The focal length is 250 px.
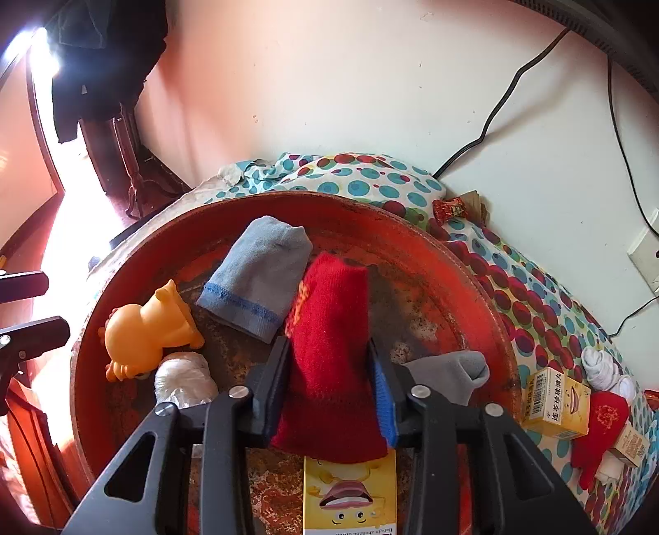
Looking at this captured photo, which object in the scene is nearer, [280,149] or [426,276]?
[426,276]

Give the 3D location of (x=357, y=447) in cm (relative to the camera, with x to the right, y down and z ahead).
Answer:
(1.3, 7.4, 9.3)

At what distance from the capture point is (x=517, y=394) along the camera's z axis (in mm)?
125

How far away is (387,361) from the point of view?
9.4cm

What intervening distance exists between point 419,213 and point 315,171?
14.9 centimetres

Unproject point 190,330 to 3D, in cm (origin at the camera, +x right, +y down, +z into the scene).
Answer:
(-8.8, 3.2, 14.3)

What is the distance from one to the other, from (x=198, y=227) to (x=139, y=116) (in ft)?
7.053

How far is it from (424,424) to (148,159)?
2.188 metres

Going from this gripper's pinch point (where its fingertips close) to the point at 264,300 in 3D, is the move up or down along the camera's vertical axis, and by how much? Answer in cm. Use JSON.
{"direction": "up", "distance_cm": 2.2}

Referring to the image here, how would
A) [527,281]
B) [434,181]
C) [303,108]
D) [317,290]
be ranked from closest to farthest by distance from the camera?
1. [317,290]
2. [527,281]
3. [434,181]
4. [303,108]

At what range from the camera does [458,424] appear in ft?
0.207

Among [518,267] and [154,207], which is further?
[154,207]

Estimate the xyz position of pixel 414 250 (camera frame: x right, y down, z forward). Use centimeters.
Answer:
(7.8, -2.7, 22.1)

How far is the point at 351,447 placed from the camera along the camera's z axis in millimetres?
93

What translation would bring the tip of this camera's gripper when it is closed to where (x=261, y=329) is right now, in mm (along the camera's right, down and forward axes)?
(-46, -3, 37)

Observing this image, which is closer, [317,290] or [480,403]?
[317,290]

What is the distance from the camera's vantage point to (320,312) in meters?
0.105

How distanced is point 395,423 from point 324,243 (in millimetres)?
194

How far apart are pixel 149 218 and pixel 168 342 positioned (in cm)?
47.4

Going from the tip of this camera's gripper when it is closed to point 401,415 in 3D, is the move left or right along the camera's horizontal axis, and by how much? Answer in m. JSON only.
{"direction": "right", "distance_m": 0.022}

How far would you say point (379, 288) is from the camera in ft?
0.711

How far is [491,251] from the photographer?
0.268m

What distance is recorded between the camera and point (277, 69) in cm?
36.7

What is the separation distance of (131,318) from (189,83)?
925 millimetres

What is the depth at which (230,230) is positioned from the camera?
0.758ft

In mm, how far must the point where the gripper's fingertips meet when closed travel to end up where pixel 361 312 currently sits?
33

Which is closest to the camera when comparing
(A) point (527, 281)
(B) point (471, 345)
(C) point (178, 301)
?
(C) point (178, 301)
